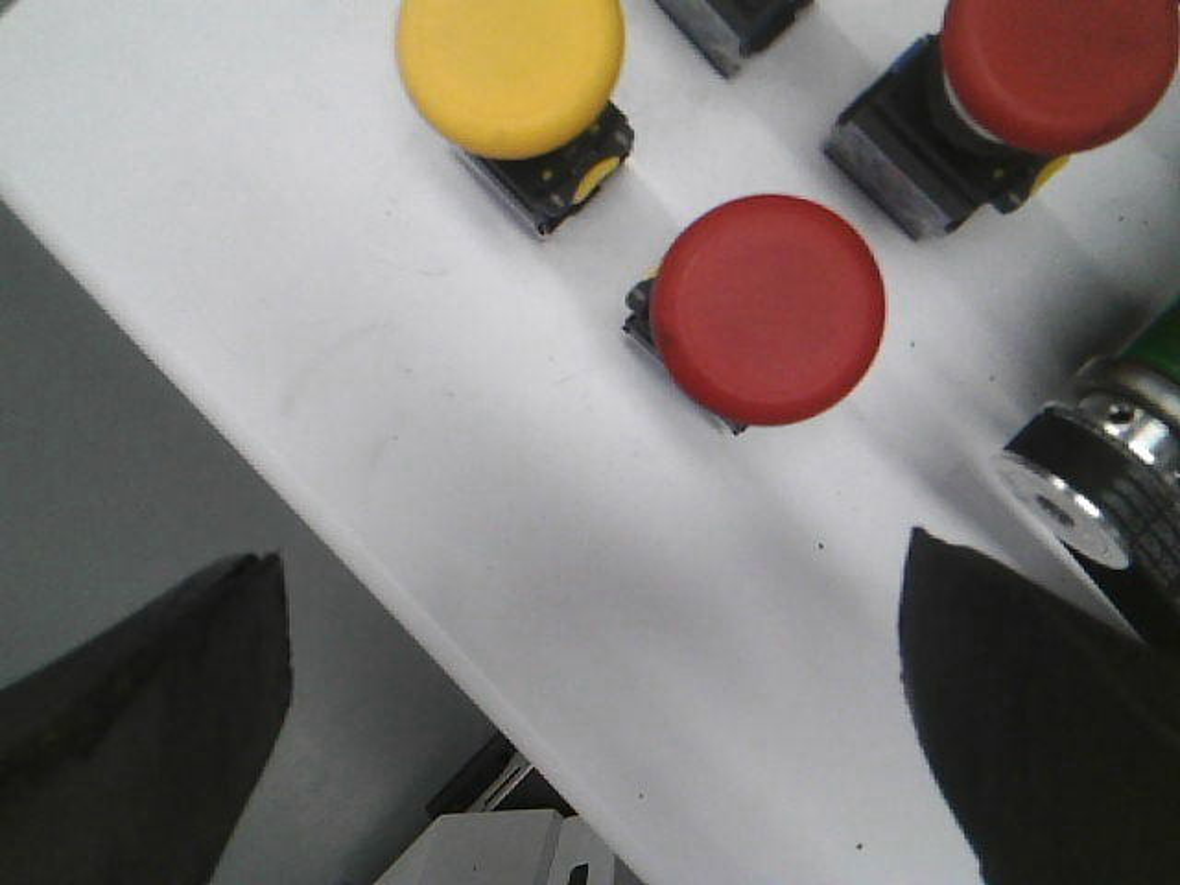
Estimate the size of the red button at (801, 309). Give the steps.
Physical size: about 3.7 cm
Edge pixels: (651, 309), (884, 309)
Size in the image = 884 - 651 = 233 px
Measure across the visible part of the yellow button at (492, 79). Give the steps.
Physical size: about 3.5 cm
Edge pixels: (402, 79), (616, 79)
Size in the image = 616 - 402 = 214 px
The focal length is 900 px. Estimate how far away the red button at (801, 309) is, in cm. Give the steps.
Distance = focal length * physical size / size in the image = 900 * 3.7 / 233 = 14.3 cm
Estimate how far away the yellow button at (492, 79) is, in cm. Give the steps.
Distance = focal length * physical size / size in the image = 900 * 3.5 / 214 = 14.7 cm
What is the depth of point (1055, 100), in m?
0.146
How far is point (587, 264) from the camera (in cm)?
22.1
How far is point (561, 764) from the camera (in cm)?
21.9
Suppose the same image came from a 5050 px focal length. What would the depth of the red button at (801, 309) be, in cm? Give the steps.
Distance = focal length * physical size / size in the image = 5050 * 3.7 / 233 = 80.2 cm
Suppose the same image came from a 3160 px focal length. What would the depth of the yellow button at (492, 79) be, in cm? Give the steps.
Distance = focal length * physical size / size in the image = 3160 * 3.5 / 214 = 51.7 cm
